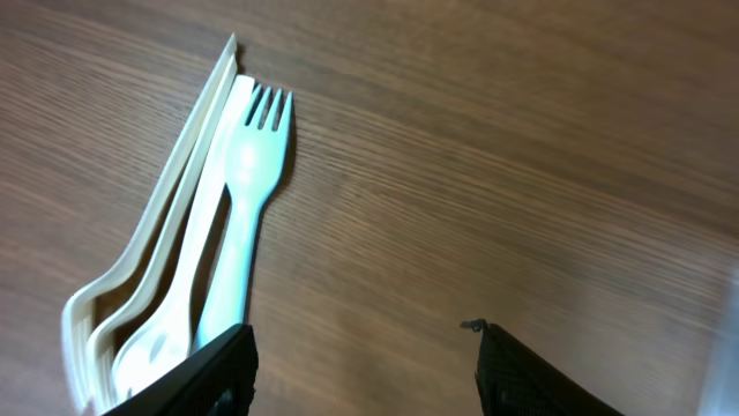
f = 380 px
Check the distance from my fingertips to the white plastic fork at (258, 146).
10.7cm
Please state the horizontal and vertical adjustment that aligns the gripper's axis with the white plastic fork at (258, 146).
left: 4.9cm, then up: 2.4cm
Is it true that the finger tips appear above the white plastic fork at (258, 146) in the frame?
no
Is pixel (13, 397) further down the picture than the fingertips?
yes
